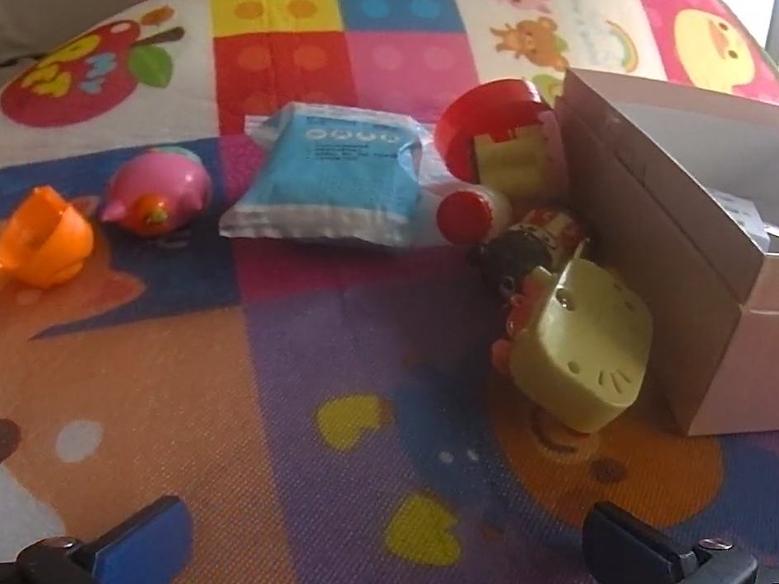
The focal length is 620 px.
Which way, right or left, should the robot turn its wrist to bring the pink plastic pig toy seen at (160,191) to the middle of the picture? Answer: Left
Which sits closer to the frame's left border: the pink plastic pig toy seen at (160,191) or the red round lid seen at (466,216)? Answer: The pink plastic pig toy
